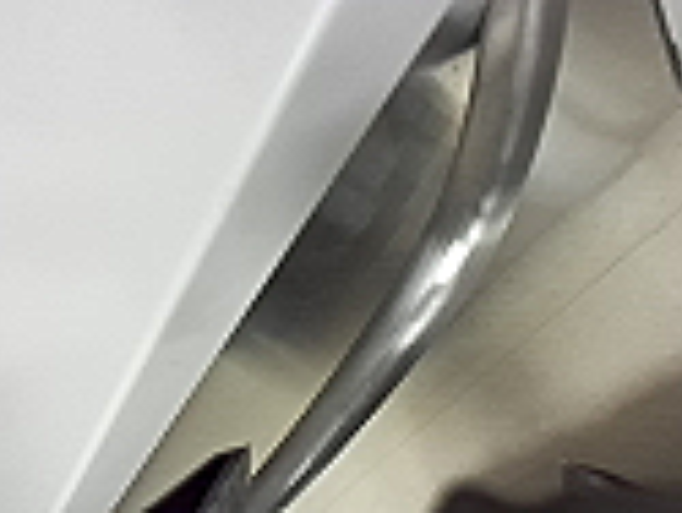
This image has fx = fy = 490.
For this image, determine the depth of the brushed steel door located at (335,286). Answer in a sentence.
From the viewpoint of this photo, the brushed steel door located at (335,286) is 0.235 m away.
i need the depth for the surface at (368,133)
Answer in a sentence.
The distance from the camera to the surface at (368,133) is 0.163 m.
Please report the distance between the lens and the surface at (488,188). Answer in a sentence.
The depth at the surface at (488,188) is 0.141 m.
